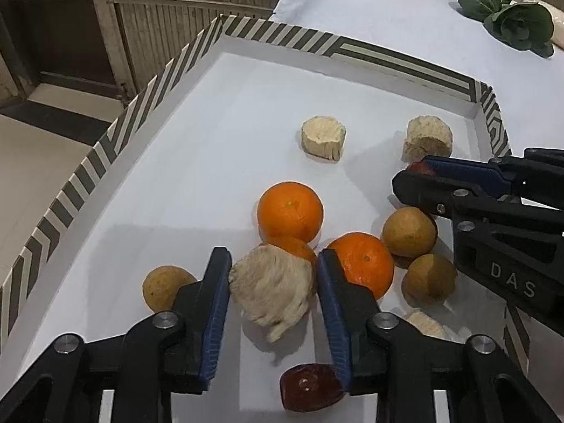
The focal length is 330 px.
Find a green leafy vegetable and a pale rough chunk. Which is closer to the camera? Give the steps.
Green leafy vegetable: at (478, 2), depth ≈ 35.9 cm
Pale rough chunk: at (271, 284), depth ≈ 10.8 cm
Depths: 10.8 < 35.9
Answer: pale rough chunk
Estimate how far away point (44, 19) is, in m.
1.11
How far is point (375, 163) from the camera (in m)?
0.20
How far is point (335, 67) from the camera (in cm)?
24.6
